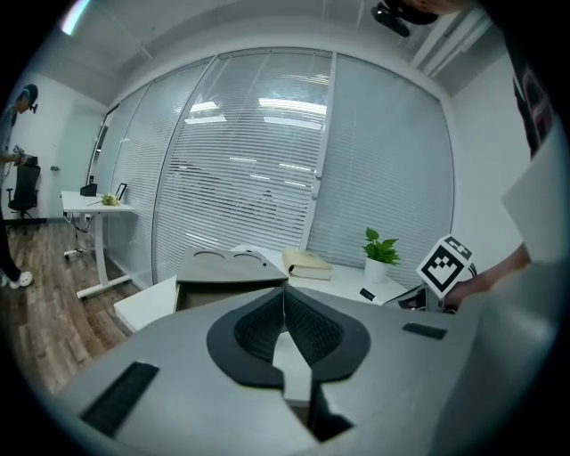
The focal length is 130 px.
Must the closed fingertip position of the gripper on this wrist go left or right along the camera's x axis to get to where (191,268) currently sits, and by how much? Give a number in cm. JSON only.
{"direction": "left", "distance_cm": 19.5}

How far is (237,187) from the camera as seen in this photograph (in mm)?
710

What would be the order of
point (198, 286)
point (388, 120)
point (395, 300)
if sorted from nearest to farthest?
point (395, 300) → point (198, 286) → point (388, 120)

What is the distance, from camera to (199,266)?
0.25 meters

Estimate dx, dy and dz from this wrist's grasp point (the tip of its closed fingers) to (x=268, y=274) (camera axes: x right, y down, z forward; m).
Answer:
(-0.043, 0.067, 0.198)

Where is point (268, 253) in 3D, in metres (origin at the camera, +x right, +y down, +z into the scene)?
(-0.071, 0.141, 0.642)

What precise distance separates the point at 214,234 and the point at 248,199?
11.70 inches

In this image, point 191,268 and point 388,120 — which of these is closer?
point 191,268

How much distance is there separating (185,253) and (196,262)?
57 millimetres

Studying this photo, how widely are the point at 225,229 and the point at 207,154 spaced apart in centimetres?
49.0

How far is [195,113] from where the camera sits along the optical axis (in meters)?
0.71

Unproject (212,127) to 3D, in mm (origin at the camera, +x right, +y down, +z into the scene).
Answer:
(-464, -636, 708)

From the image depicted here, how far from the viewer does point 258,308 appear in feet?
0.25

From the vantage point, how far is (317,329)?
0.07 metres

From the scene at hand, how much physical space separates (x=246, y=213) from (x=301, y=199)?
0.30 metres

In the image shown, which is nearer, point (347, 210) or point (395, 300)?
point (395, 300)

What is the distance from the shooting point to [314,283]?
41.5 centimetres

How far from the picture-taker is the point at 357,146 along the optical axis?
64.0cm

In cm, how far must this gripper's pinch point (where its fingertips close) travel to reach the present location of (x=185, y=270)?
23.1

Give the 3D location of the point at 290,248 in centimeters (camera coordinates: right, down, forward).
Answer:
(4.0, 12.4, 69.7)

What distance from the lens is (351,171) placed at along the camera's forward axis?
25.65 inches

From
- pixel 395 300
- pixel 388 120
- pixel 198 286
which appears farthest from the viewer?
pixel 388 120

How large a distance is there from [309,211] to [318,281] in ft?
1.18

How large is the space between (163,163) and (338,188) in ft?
3.94

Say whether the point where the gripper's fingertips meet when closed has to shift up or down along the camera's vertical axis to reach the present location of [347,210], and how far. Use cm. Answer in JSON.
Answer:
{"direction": "up", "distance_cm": 12.6}

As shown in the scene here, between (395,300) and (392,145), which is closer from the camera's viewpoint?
(395,300)

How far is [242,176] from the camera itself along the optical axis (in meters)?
0.70
